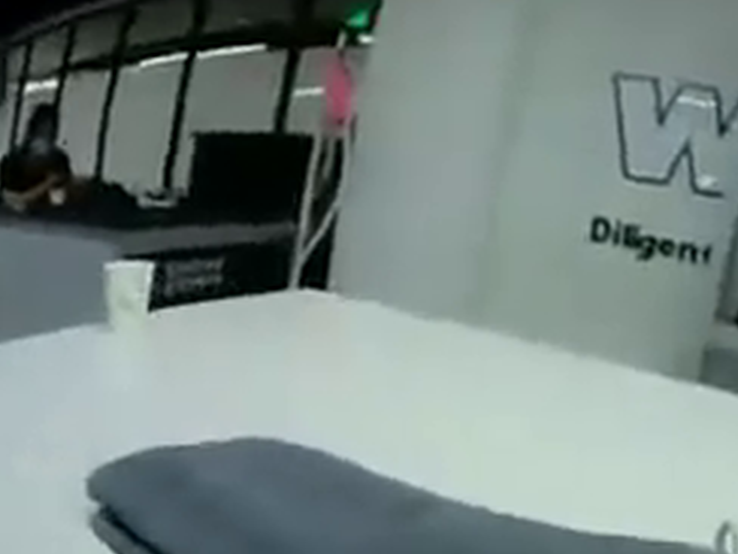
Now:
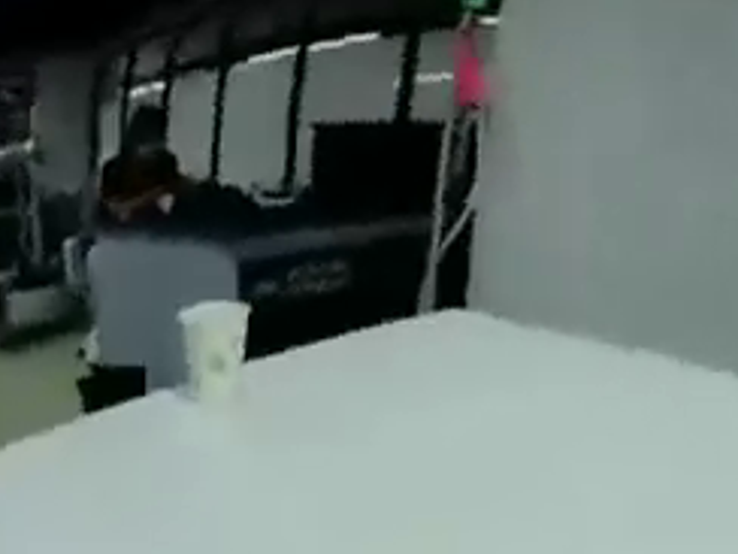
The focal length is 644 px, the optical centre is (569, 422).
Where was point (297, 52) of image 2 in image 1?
[185, 59]
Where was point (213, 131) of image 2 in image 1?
[100, 132]
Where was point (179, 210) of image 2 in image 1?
[70, 204]
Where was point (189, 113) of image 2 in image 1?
[79, 113]
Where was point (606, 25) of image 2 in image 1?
[469, 52]
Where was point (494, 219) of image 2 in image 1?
[354, 227]
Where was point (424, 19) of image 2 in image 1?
[306, 35]
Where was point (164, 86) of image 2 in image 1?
[57, 84]
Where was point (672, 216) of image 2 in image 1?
[515, 229]
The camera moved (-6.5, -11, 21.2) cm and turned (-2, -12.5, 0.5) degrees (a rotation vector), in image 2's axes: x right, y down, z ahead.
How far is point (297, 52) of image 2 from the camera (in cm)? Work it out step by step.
Same point in image 1: (185, 59)
Lens distortion: too large to triangulate
Depth by eye ≈ 340.6 cm
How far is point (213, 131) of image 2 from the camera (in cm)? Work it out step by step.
Same point in image 1: (100, 132)
Lens distortion: too large to triangulate
Depth by eye ≈ 391.7 cm
